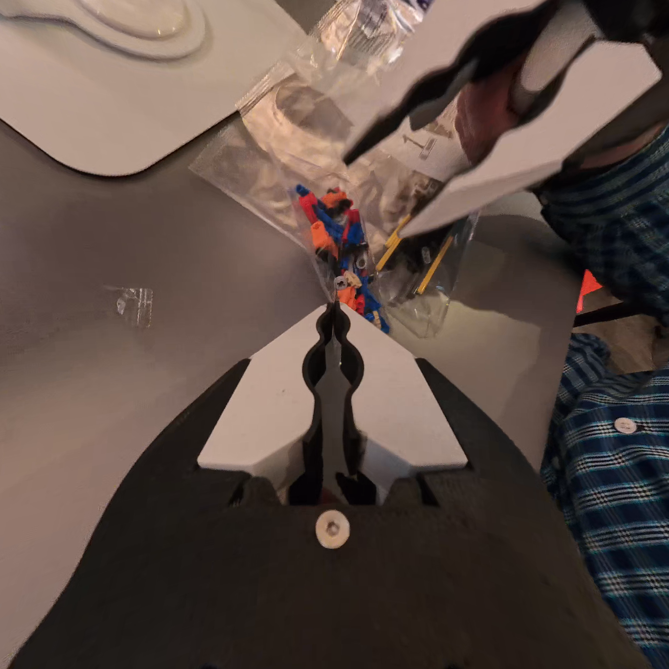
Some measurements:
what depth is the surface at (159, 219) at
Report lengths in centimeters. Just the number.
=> 15.9
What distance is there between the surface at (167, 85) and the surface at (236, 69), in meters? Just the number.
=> 0.054
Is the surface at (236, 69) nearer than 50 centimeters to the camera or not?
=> yes
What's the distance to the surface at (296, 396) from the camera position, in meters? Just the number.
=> 0.080
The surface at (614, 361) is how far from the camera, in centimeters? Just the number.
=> 165.1
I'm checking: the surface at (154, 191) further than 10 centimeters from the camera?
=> yes
